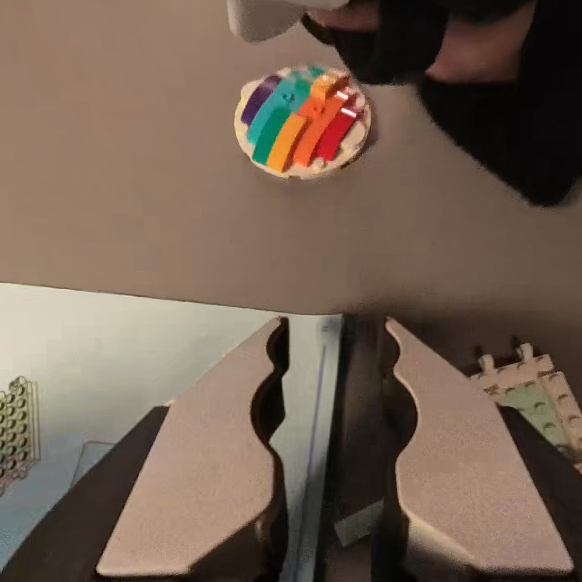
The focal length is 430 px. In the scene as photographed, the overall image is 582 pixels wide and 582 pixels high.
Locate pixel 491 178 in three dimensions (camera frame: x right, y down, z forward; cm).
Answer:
(9.3, -5.0, 19.9)

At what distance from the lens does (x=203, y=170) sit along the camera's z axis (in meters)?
0.215

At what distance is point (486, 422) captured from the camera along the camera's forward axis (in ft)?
0.270

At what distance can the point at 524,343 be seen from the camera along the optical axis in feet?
0.527

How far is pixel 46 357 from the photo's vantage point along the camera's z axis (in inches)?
6.98

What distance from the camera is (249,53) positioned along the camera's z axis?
246mm

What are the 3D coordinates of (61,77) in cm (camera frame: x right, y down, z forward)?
(-11.1, -10.1, 24.9)

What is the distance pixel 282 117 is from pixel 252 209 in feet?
0.144

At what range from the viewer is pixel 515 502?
0.064 meters

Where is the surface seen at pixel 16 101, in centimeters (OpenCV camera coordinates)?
(-13.0, -8.7, 24.3)

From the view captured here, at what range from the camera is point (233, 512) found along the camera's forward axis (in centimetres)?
6.7

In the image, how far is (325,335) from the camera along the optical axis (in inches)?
6.73

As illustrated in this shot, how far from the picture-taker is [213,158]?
218 millimetres
